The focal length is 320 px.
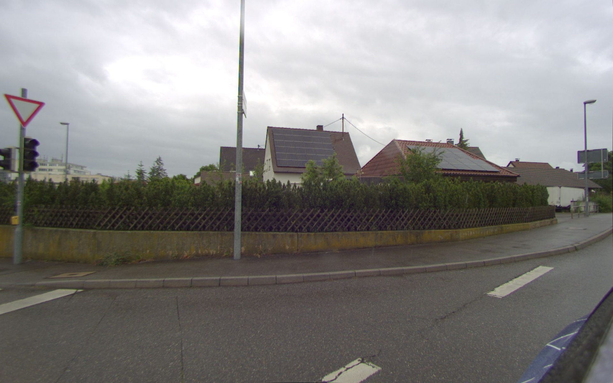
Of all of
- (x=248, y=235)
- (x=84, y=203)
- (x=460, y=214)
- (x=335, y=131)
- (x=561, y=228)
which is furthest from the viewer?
(x=335, y=131)

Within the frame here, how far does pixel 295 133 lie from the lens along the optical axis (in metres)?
33.8

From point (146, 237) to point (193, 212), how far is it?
1.26m

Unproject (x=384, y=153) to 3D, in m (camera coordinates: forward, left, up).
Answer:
(22.59, -5.83, 2.36)

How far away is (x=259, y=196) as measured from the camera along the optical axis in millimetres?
8062

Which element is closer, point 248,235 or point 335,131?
point 248,235

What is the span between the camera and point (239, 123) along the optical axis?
24.1ft

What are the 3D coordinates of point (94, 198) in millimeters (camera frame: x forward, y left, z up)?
(8241, 5411, -263)

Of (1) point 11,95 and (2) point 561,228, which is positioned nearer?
(1) point 11,95

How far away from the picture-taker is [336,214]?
8.17m

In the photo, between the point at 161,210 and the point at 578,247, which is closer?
the point at 161,210

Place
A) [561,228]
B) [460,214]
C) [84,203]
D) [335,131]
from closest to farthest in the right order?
[84,203] < [460,214] < [561,228] < [335,131]

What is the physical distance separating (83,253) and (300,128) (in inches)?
1117

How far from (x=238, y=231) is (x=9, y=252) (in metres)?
6.79

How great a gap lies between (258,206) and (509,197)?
31.5 ft

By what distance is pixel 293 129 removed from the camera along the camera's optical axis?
34.0 meters

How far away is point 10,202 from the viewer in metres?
8.72

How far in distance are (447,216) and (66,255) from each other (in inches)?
408

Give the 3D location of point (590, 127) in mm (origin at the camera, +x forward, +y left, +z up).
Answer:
(22409, -20356, 4111)

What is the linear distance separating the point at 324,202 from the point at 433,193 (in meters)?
3.43

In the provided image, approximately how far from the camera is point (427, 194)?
30.2 feet

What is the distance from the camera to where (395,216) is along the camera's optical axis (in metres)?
8.99

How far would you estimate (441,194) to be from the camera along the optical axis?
9.24 m
